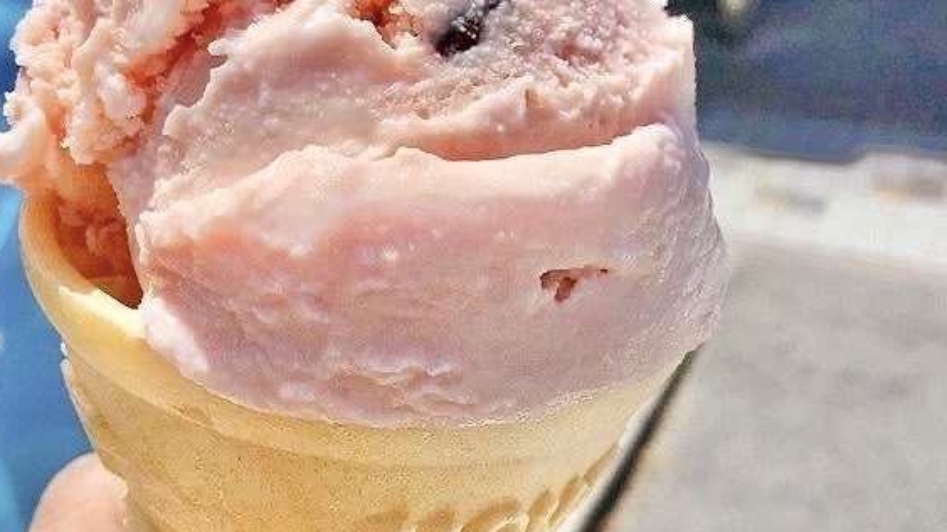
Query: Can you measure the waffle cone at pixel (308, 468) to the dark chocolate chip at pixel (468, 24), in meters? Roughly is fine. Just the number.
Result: 0.04
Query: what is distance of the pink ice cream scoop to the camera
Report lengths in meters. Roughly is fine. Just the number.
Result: 0.16
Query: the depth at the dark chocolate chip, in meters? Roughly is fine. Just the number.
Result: 0.17
